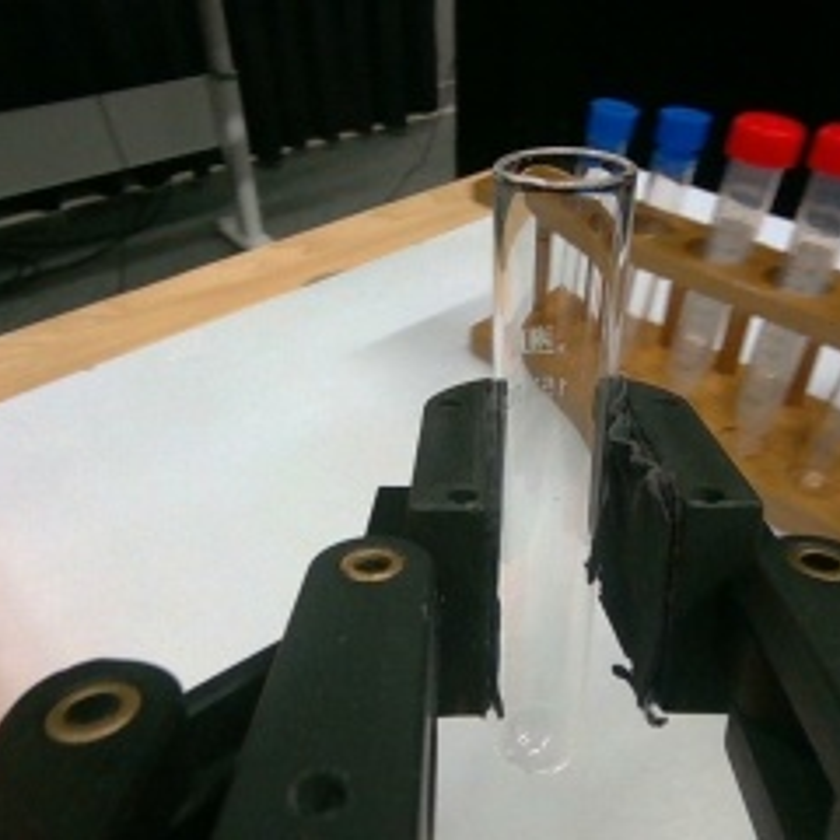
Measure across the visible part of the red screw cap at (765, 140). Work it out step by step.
Actual size ≈ 2.3 cm
Opposite edges: (726, 140), (803, 140)
Size in pixels = 803 - 726 = 77 px
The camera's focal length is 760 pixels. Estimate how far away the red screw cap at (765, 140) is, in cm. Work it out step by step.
Depth = focal length * actual size / size in pixels = 760 * 2.3 / 77 = 22.7 cm
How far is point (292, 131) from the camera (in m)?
2.231
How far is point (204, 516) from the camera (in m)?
0.281
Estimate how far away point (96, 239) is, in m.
1.836
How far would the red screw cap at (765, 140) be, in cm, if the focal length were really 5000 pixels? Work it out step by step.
Depth = focal length * actual size / size in pixels = 5000 * 2.3 / 77 = 149.4 cm
